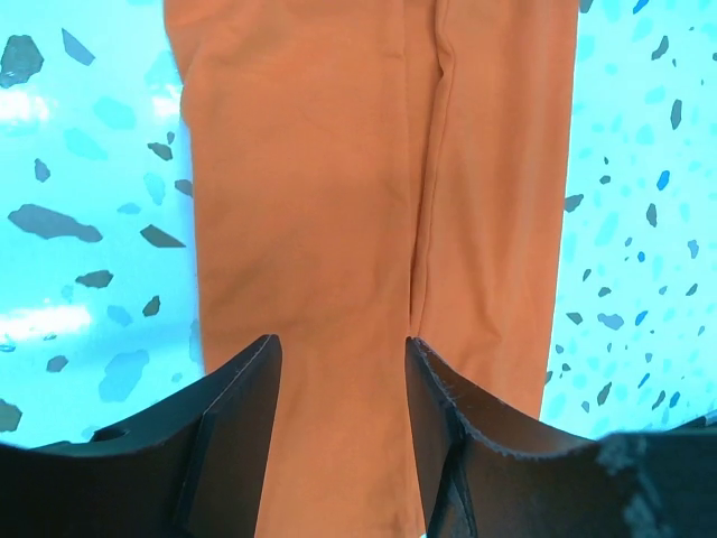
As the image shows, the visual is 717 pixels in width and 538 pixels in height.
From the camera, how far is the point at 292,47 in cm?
19.5

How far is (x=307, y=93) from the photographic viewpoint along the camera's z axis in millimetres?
201

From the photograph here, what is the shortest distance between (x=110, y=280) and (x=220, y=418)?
132 millimetres

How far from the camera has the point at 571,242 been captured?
0.950 ft

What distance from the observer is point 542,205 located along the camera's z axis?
27.2 centimetres

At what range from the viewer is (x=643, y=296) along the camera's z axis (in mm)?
331

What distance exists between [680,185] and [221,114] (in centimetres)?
32.6

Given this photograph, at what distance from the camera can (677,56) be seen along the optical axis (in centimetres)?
29.3

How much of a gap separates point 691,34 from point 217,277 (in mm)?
346

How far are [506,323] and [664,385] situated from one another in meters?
0.20

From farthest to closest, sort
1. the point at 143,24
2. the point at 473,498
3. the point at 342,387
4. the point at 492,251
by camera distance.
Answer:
the point at 492,251 → the point at 342,387 → the point at 143,24 → the point at 473,498

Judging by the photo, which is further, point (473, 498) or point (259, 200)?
point (259, 200)

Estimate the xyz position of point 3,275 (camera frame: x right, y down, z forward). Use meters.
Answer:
(-0.142, 0.001, 0.169)

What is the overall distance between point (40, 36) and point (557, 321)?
1.024ft

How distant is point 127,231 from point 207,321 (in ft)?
0.17

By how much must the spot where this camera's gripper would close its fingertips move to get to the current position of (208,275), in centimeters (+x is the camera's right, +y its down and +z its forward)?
(-6.3, -2.3, 5.1)

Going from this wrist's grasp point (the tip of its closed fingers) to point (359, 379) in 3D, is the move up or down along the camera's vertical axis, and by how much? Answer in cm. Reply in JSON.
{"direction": "down", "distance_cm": 3.5}

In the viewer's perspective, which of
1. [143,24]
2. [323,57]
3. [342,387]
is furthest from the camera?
[342,387]

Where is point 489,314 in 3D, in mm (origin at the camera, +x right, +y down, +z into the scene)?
(77, 26, 272)

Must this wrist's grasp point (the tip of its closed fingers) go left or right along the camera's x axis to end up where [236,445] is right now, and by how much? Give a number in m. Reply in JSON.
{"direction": "left", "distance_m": 0.020}

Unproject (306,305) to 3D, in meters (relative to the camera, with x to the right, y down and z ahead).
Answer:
(-0.030, 0.017, 0.223)

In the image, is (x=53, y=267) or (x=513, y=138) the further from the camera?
(x=513, y=138)

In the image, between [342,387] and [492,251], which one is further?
[492,251]

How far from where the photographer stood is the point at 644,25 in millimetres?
275

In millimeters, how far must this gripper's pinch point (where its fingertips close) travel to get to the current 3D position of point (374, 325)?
94

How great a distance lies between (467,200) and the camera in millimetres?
249

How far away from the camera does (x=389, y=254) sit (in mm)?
236
